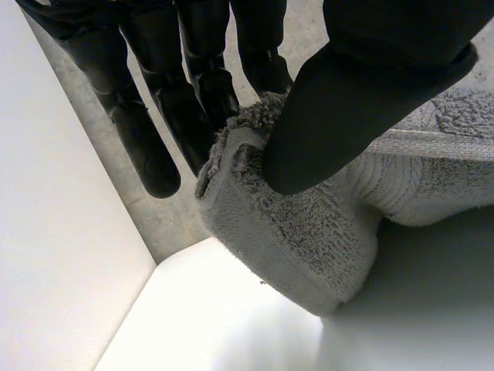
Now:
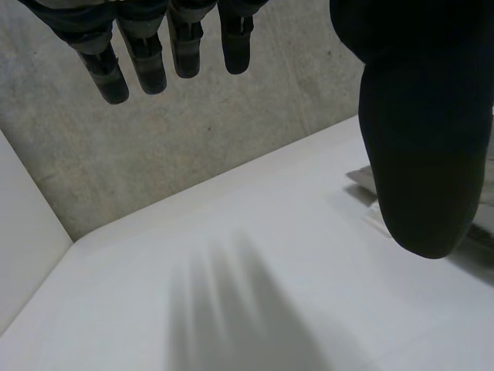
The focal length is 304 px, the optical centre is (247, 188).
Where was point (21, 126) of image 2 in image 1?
[115, 153]
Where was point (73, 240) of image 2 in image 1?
[157, 263]
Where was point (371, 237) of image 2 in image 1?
out of view
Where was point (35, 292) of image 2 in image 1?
[127, 313]
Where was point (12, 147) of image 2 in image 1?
[107, 172]
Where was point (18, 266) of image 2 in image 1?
[113, 286]
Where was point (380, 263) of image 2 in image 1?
out of view
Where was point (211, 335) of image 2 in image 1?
out of view
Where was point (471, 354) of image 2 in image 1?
out of view
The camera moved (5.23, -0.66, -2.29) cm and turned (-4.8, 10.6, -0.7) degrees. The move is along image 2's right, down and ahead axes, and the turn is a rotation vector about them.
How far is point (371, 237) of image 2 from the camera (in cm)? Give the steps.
In image 1: out of view, so can't triangulate
Estimated depth ≈ 26.2 cm
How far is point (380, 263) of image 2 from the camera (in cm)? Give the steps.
In image 1: out of view, so can't triangulate
Estimated depth ≈ 22.9 cm
